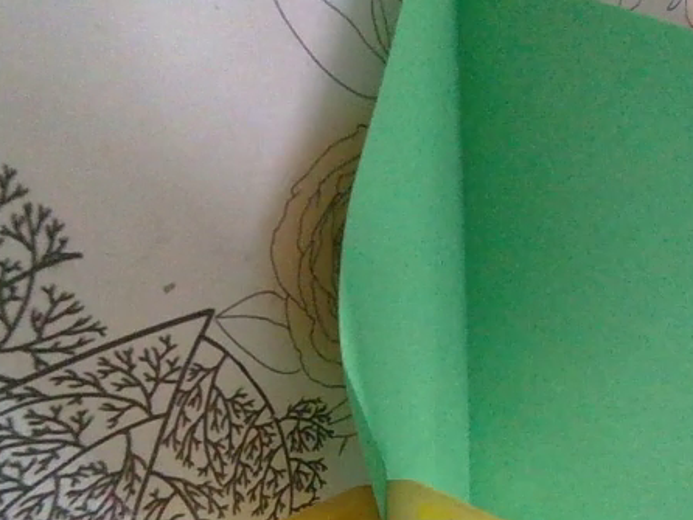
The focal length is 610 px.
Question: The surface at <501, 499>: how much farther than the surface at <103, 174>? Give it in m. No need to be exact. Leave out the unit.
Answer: 0.04

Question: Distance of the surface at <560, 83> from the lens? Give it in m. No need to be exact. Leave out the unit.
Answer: 0.09

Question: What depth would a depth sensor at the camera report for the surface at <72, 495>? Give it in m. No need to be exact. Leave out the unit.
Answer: 0.07

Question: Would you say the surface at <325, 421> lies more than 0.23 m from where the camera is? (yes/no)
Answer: No.

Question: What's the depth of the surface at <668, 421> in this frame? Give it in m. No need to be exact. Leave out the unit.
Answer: 0.09

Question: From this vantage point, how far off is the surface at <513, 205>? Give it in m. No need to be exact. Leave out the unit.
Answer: 0.10

